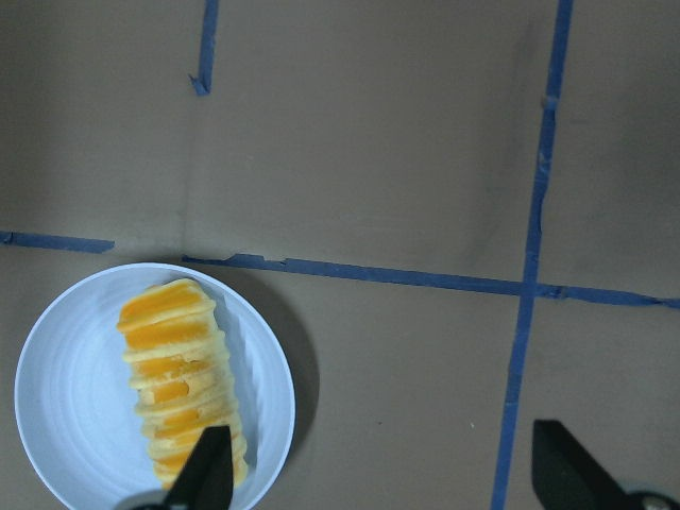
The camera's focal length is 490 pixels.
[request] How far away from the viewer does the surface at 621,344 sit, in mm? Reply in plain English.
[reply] Around 350 mm.
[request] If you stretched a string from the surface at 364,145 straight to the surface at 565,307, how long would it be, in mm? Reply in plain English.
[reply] 184 mm
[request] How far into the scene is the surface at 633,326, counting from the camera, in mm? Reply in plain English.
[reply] Estimated at 348 mm.
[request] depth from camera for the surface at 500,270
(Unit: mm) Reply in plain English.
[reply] It's roughly 350 mm from the lens.
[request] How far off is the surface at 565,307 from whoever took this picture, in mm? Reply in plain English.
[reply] I'd say 350 mm.
